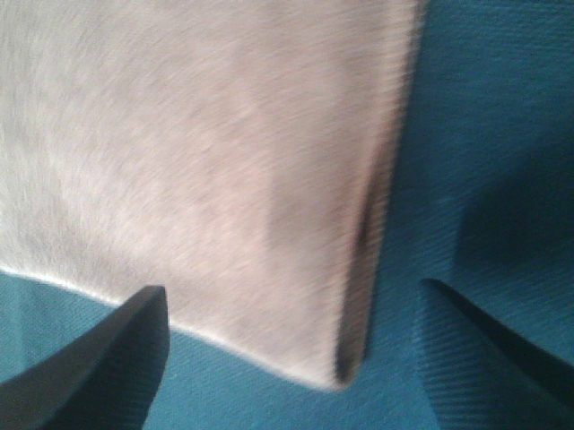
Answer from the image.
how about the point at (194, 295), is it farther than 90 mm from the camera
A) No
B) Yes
B)
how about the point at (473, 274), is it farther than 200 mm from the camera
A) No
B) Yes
A)
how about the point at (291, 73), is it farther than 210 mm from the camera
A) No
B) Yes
A)
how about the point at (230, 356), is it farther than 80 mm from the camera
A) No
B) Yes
B)
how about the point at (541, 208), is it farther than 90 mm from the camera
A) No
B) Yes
B)
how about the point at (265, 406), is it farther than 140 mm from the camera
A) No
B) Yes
B)
